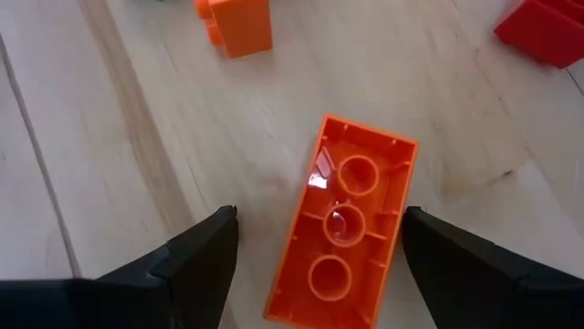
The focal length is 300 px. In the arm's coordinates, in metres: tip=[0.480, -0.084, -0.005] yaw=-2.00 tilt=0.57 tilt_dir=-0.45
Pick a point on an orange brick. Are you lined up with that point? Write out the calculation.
Orange brick: at (342, 224)
Spot straight below the gripper: (321, 219)
Offset right in the picture ≈ 0.005 m
Offset up in the picture ≈ -0.002 m
Picture right, in the arm's axes = (cos(yaw), sin(yaw)) = (cos(-2.00), sin(-2.00)) = (-0.416, -0.909)
Picture up, in the arm's axes = (-sin(yaw), cos(yaw)) = (0.909, -0.416)
Move = offset right × picture right + offset up × picture up = 0.005 × (-0.416, -0.909) + (-0.002) × (0.909, -0.416) = (-0.004, -0.004) m
New position = tip + move = (0.480, -0.084) + (-0.004, -0.004) = (0.476, -0.088) m
Length of the move = √((-0.004)² + (-0.004)²) = 0.006 m
Lined up (within 0.02 m)? 0.006 < 0.02, so yes
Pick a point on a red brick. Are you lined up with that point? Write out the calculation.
Red brick: at (545, 29)
Spot straight below the gripper: (321, 219)
Offset right in the picture ≈ 0.083 m
Offset up in the picture ≈ 0.068 m
Picture right, in the arm's axes = (cos(yaw), sin(yaw)) = (cos(-2.00), sin(-2.00)) = (-0.416, -0.909)
Picture up, in the arm's axes = (-sin(yaw), cos(yaw)) = (0.909, -0.416)
Move = offset right × picture right + offset up × picture up = 0.083 × (-0.416, -0.909) + 0.068 × (0.909, -0.416) = (0.027, -0.104) m
New position = tip + move = (0.480, -0.084) + (0.027, -0.104) = (0.507, -0.188) m
Length of the move = √(0.027² + (-0.104)²) = 0.107 m
Lined up (within 0.02 m)? 0.107 ≥ 0.02, so no
